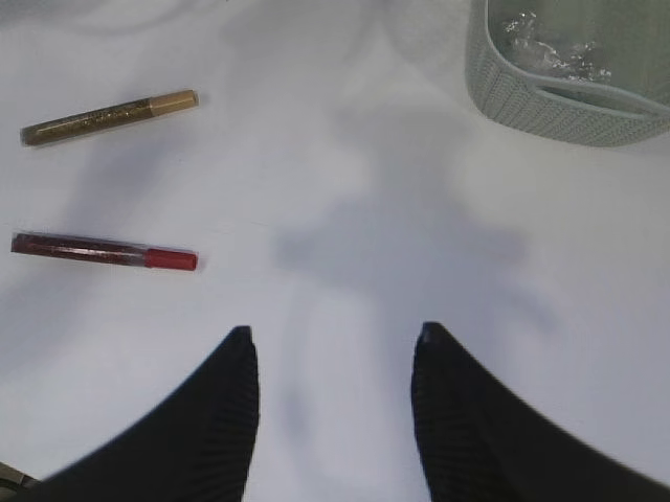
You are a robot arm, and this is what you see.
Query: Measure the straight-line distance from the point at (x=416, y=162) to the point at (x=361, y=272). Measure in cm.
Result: Roughly 9.1 cm.
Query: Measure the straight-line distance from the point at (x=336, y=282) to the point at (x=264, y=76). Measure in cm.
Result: Roughly 16.9 cm.
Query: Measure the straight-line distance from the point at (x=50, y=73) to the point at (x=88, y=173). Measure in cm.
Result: Roughly 9.0 cm.
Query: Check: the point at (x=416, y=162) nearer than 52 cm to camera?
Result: Yes
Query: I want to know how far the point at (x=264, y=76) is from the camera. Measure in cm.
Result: Close to 39.6 cm.
